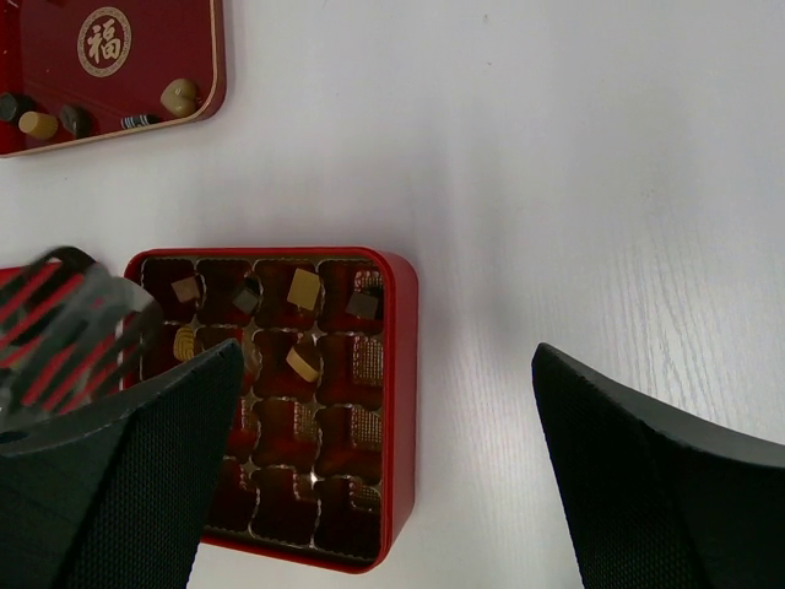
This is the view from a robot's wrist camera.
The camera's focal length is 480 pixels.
To tow the round gold seal further from the centre of the photo, which side of it should the rope be tied to, right or left?
=> Left
Would it be wrong to say the round gold seal is in the right half of the picture?
=> Yes
